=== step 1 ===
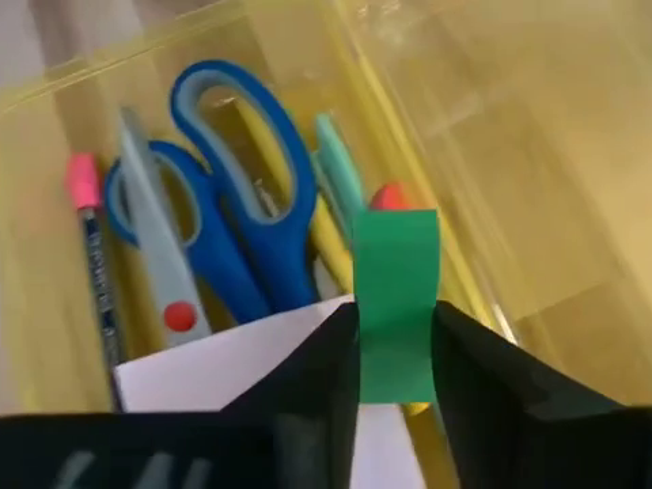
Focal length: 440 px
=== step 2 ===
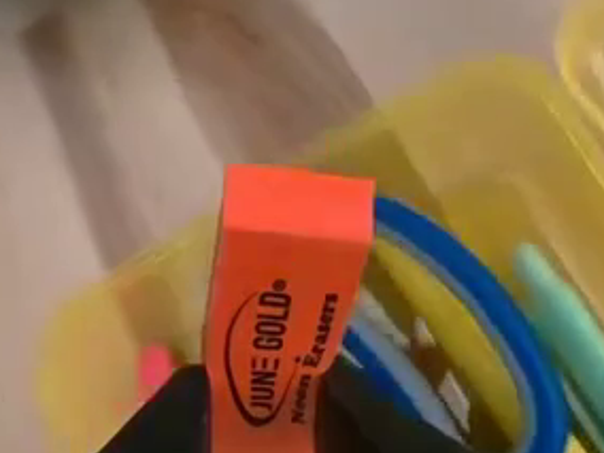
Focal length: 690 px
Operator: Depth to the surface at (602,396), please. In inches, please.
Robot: ~5.5 in
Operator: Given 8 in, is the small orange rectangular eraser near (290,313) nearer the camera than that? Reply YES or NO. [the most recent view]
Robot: YES
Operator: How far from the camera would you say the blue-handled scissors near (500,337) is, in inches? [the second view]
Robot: ~5.4 in
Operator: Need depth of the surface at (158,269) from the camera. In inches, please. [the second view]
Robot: ~7.2 in
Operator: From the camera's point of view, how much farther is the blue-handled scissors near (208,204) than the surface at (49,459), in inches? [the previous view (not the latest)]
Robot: ~4.2 in
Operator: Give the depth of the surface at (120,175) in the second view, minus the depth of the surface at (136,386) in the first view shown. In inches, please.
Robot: 3.3 in
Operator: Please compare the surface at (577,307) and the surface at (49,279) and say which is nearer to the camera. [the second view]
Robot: the surface at (577,307)
